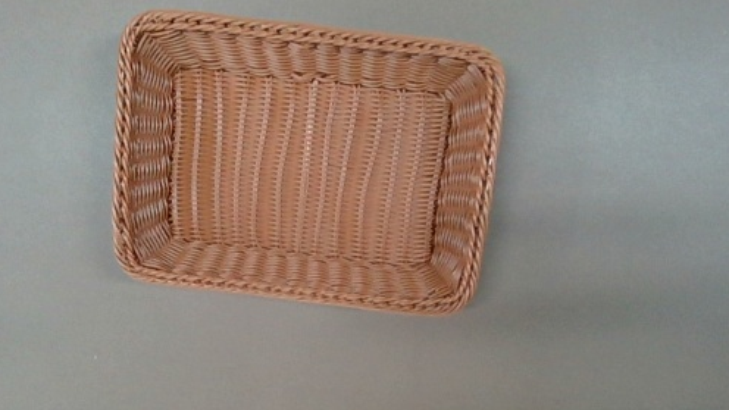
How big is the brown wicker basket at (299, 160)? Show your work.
Actual size ≈ 34.2 cm
Edges: (117, 140), (491, 184)
Size in the image = √((491 − 117)² + (184 − 140)²) = 377 px
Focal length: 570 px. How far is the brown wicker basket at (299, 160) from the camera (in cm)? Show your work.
Distance from the camera = focal length × actual size / size in the image = 570 × 34.2 / 377 = 51.7 cm
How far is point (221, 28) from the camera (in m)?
0.497
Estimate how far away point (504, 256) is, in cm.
58.6
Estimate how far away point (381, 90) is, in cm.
55.4
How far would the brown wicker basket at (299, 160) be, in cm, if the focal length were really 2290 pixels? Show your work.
Distance from the camera = focal length × actual size / size in the image = 2290 × 34.2 / 377 = 207.7 cm
